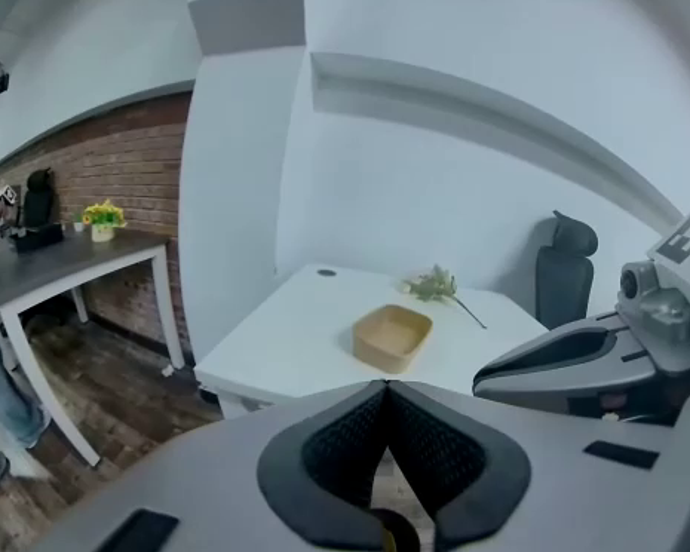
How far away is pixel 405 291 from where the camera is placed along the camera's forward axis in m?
0.683

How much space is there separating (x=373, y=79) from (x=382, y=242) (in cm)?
64.0

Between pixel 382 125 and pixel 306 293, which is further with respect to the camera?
pixel 382 125

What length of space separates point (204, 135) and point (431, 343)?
0.943 m

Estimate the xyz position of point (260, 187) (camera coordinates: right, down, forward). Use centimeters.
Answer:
(-27.5, -27.7, 68.2)

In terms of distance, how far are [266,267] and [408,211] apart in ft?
1.836

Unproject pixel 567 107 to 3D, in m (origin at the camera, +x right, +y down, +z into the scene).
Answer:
(0.795, -0.636, 0.454)

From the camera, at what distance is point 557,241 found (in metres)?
0.651

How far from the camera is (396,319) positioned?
0.487m

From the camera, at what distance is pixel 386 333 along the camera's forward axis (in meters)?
0.459

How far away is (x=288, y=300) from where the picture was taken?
55.1 centimetres

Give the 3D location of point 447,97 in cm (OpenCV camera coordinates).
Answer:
(36.7, -69.1, 65.7)

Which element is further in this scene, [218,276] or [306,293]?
[218,276]

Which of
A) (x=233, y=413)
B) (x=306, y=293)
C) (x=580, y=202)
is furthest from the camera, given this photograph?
(x=580, y=202)

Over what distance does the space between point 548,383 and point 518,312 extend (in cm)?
74.9

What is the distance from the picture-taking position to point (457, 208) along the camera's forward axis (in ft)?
2.583

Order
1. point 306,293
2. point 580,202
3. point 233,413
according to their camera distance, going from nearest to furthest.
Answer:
point 233,413 < point 306,293 < point 580,202

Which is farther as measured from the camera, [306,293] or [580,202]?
[580,202]

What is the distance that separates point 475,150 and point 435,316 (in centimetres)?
67.5

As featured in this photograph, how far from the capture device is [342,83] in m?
0.702

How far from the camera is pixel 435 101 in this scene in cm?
67.3

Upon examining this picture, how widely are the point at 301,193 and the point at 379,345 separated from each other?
646 millimetres

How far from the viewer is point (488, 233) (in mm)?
797
